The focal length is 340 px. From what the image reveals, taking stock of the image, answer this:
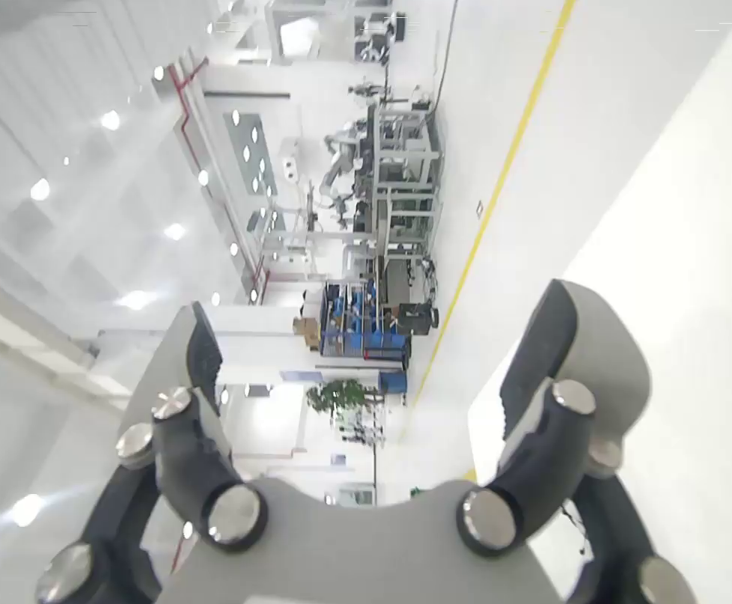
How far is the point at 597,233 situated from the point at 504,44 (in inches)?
102.10

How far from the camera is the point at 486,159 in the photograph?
8.403ft

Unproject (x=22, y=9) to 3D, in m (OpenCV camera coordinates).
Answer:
(-2.920, -2.491, 2.646)

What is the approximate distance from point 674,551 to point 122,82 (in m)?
5.007

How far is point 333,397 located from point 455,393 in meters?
2.589

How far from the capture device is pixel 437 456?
12.802 feet

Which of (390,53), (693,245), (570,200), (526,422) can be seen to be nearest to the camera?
(526,422)

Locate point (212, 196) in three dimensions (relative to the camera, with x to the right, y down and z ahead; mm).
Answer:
(-2720, -1888, 5765)

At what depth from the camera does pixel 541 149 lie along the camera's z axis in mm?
1757

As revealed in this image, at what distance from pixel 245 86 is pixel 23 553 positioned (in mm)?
6881

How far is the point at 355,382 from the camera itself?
17.270ft

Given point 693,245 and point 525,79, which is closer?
point 693,245

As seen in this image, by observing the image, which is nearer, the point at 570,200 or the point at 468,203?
the point at 570,200

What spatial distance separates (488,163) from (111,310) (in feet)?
15.342

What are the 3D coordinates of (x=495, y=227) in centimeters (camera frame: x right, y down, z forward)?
(94.6, -54.8, 239.6)

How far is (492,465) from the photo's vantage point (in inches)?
27.85

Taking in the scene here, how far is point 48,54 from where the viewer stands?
2.786m

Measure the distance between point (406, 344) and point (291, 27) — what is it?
5.692 m

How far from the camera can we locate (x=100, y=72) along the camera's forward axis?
3.229m

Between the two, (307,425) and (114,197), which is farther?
(307,425)

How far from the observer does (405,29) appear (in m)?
5.208

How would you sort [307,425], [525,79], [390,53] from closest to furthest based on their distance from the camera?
[525,79], [390,53], [307,425]

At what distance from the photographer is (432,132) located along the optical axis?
3.945 m
